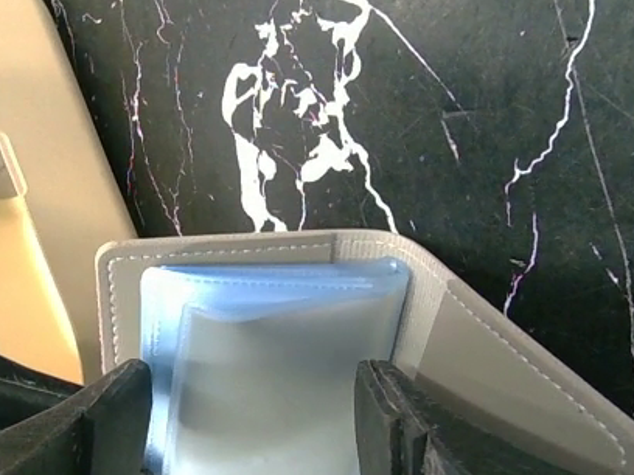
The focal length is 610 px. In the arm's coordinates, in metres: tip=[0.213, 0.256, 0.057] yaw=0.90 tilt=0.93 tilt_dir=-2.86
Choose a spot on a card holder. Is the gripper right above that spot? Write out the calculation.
Card holder: pixel (255, 350)
Spot straight below the gripper: (252, 369)
Error right in the image ~ 0.003 m
Error up in the image ~ 0.007 m
Image right, in the arm's axes = (cos(yaw), sin(yaw)) = (cos(0.90), sin(0.90)) = (0.622, 0.783)
Image up, in the arm's axes = (-sin(yaw), cos(yaw)) = (-0.783, 0.622)
Move = error right * image right + error up * image up = 0.003 * (0.622, 0.783) + 0.007 * (-0.783, 0.622) = (-0.004, 0.007) m
Target = tip + move = (0.213, 0.256) + (-0.004, 0.007) = (0.209, 0.263) m
Distance to move = sqrt((-0.004)**2 + 0.007**2) = 0.008 m
Lined up (within 0.02 m)? 0.008 < 0.02, so yes
